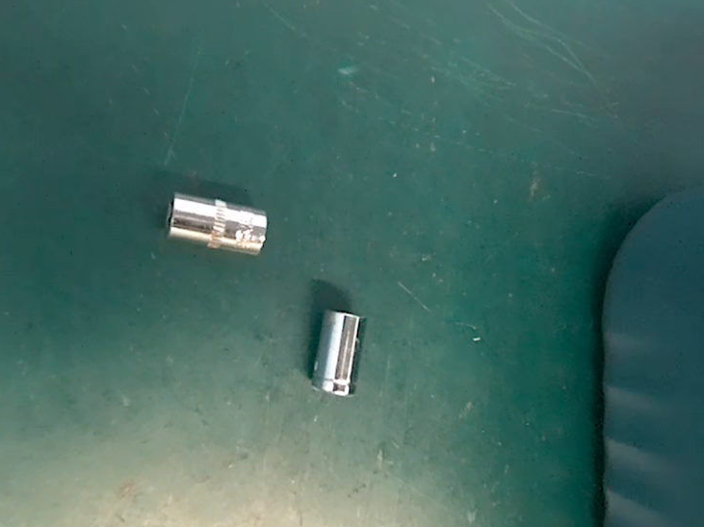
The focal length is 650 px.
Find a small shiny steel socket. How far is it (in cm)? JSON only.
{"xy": [209, 222], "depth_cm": 16.5}
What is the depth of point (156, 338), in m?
0.168
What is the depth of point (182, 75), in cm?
17.0
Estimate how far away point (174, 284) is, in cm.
16.9
